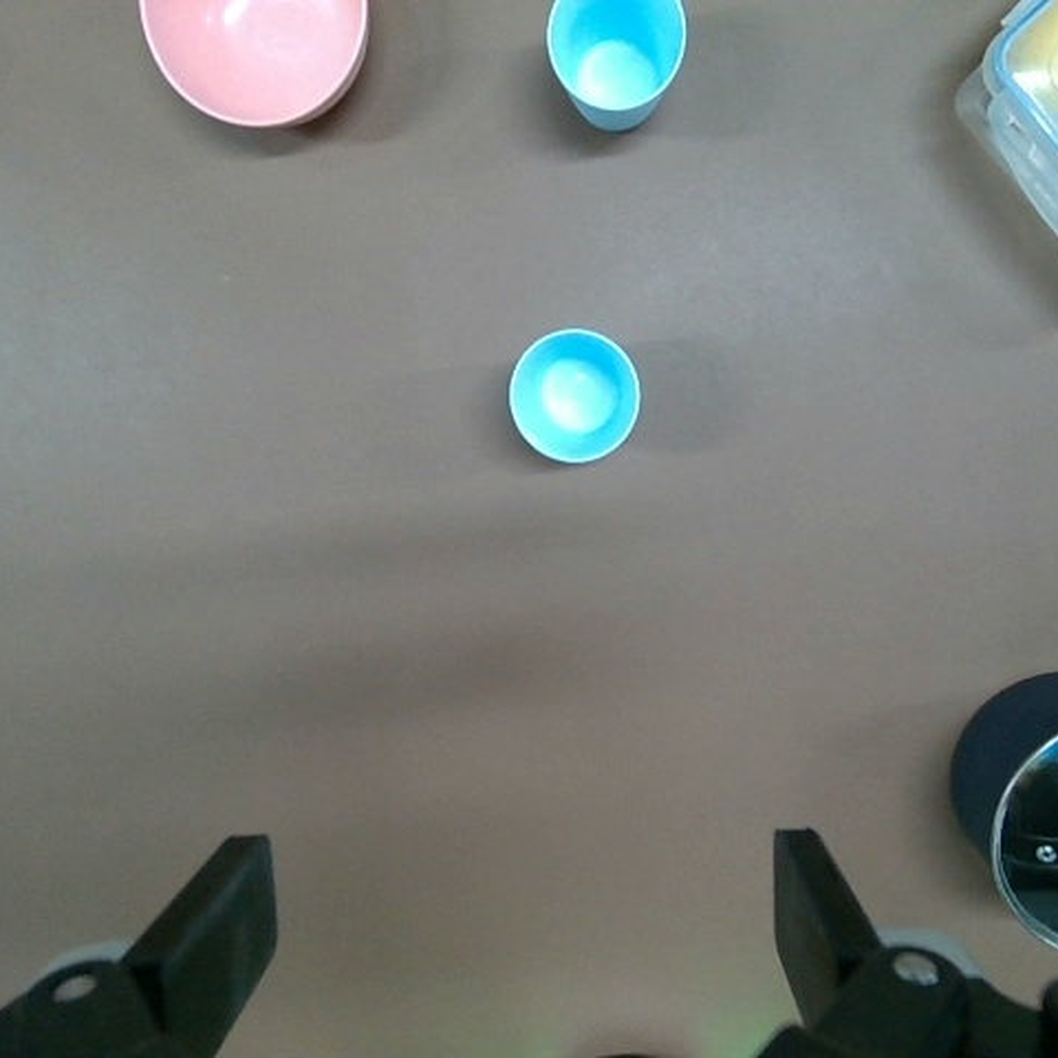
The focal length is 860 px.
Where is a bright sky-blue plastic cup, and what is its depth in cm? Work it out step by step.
Pixel: (613, 49)
Opposite edges: (554, 66), (677, 66)
Size in the image = 677 - 554 = 123 px
True size: about 7.4 cm
Depth = focal length * true size / size in the image = 860 * 7.4 / 123 = 51.7 cm
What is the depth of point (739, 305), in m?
0.563
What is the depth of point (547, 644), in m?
0.611
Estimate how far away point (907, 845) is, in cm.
62.6
